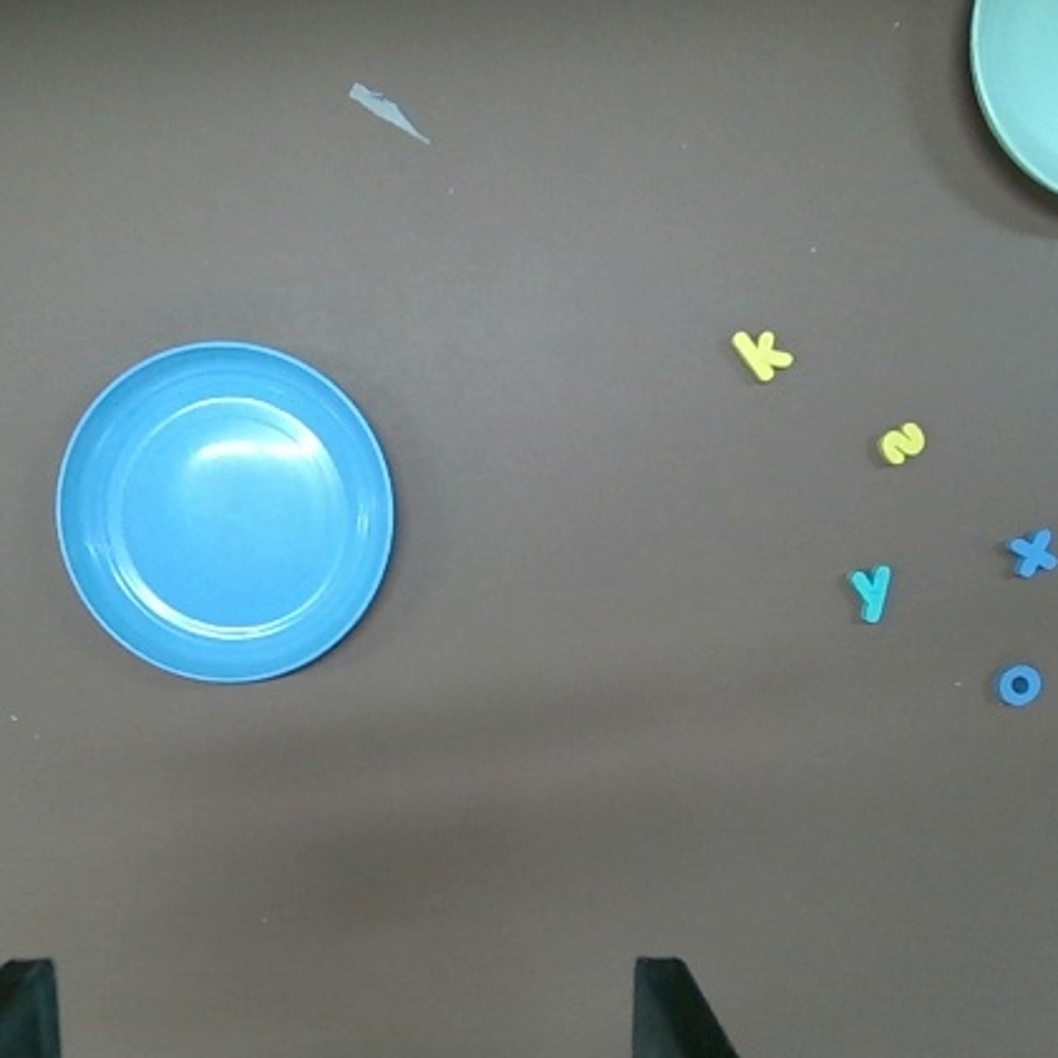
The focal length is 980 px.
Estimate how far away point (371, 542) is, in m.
0.579
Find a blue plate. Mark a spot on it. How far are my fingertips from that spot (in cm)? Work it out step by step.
Where the fingertips would meet: pixel (349, 979), depth: about 16.4 cm
Blue plate: pixel (227, 487), depth: about 58.6 cm
Ahead = object depth - fingertip depth = 58.6 - 16.4 = 42.2 cm
Right of the fingertips: about -9.9 cm
Down from the fingertips: about -13.6 cm
Straight-line distance = sqrt(ahead^2 + right^2 + down^2) = sqrt(42.2^2 + (-9.9)^2 + (-13.6)^2) = 45.4 cm
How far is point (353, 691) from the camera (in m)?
0.604
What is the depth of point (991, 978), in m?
0.616
